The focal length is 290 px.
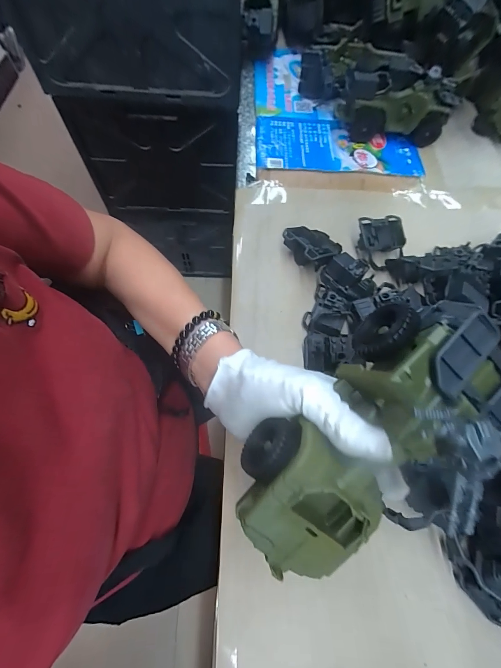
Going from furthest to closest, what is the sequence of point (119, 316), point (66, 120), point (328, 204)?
point (66, 120) → point (328, 204) → point (119, 316)

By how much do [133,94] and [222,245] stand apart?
0.502m

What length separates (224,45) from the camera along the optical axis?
590mm

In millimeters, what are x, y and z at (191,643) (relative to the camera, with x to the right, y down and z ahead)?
(-167, 871, 828)

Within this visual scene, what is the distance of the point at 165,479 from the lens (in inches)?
12.88

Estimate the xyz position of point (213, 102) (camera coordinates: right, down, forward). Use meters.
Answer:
(-0.083, -0.518, 0.658)

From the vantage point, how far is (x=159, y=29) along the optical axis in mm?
532

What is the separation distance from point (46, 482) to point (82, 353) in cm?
9.0

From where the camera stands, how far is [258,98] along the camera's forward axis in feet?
1.885

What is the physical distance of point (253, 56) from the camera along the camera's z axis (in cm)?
62.4

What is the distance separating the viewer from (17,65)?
1534 mm

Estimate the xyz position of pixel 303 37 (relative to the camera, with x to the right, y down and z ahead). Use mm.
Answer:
(111, -621, 616)

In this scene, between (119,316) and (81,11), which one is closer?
(119,316)

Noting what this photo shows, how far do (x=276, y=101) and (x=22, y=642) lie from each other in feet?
2.525

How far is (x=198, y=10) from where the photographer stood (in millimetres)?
526

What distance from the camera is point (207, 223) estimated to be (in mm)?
978

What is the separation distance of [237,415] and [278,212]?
0.344 m

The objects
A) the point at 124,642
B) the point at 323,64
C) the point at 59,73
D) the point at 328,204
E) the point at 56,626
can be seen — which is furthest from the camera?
the point at 124,642

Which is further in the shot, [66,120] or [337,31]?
[66,120]

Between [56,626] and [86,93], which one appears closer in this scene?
[56,626]

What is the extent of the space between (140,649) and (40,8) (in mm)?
1480

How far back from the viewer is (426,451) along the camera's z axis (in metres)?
0.157

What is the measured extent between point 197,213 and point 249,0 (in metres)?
0.485
